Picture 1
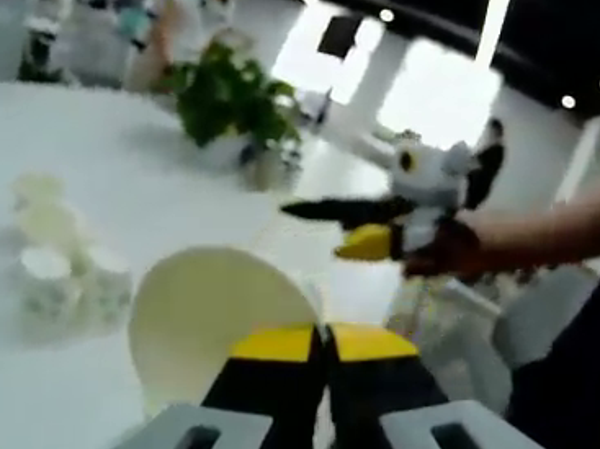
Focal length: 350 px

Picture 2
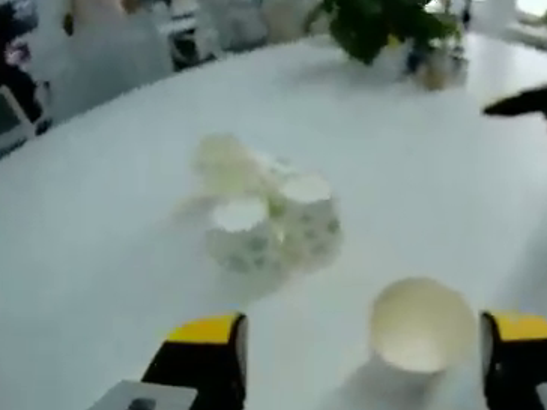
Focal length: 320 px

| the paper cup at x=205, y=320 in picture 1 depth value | 10.9 cm |
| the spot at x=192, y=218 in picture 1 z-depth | 62.9 cm |
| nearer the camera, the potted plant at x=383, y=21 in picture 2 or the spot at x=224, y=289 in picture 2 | the spot at x=224, y=289 in picture 2 |
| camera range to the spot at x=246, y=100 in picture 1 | 77.8 cm |
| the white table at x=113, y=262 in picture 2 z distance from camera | 37.9 cm |
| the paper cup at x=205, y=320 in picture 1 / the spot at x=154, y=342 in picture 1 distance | 2.3 cm |
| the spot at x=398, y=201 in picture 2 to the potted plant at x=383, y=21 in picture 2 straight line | 48.8 cm |
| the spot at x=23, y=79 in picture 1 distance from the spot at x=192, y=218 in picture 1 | 251.4 cm |
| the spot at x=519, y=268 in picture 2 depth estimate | 27.3 cm |
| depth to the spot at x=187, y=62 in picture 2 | 258.0 cm |
